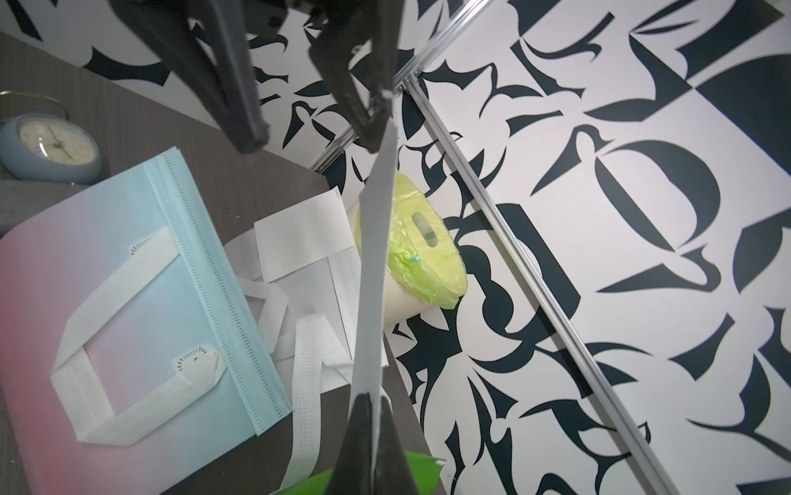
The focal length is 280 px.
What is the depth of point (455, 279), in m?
0.574
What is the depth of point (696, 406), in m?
0.470
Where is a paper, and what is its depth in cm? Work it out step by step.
Location: (306, 232)
Endpoints: (258, 253), (346, 216)
Span in the image = sqrt((346 - 258)^2 + (253 - 216)^2) = 95 px
Real span: about 12.6 cm
Depth = focal length * real span / span in the image = 280 * 12.6 / 95 = 37.1 cm
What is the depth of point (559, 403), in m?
0.580
